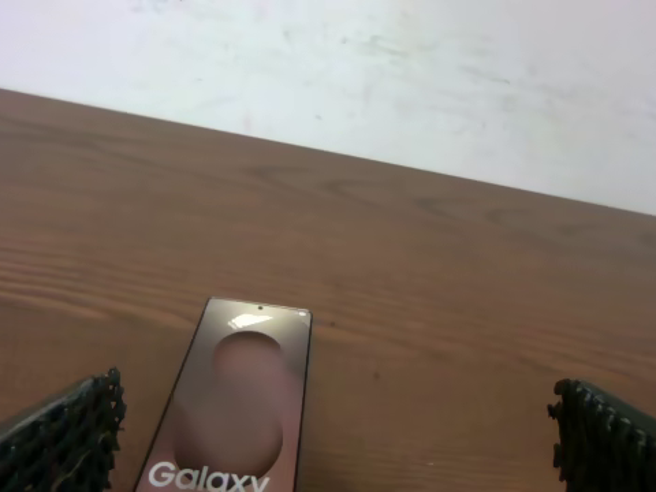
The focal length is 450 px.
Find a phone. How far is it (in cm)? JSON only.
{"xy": [226, 444], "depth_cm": 23.7}
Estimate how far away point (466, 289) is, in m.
0.41
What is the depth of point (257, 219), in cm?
43.1
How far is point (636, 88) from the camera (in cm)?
58.4
